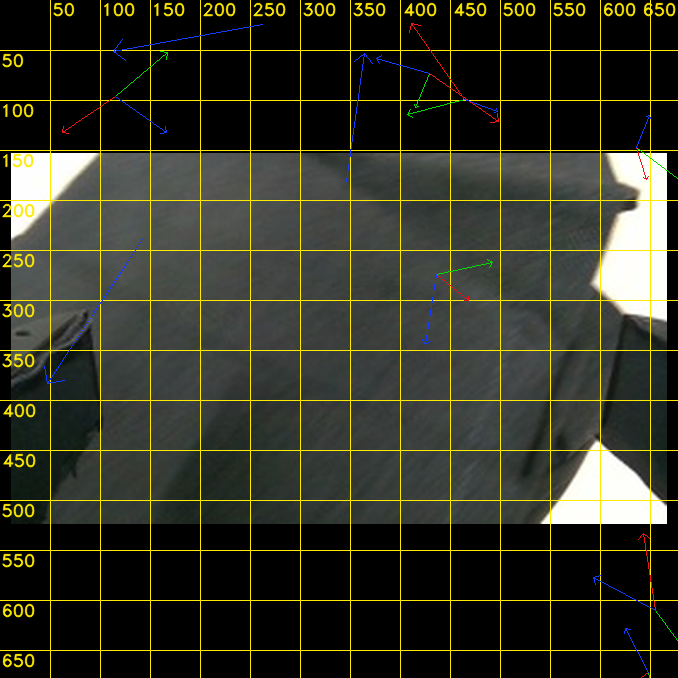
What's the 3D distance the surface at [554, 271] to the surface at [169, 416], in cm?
14.7
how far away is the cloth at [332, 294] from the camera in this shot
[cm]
20.1
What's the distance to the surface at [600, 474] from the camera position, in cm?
16.7
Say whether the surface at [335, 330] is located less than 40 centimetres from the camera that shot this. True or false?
True.
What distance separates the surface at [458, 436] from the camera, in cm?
17.4
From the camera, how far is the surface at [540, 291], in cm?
19.4
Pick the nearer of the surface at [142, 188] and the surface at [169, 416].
surface at [169, 416]
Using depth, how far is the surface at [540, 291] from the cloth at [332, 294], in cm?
7.5
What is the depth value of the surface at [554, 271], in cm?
19.6
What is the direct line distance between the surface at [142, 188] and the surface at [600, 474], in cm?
20.1
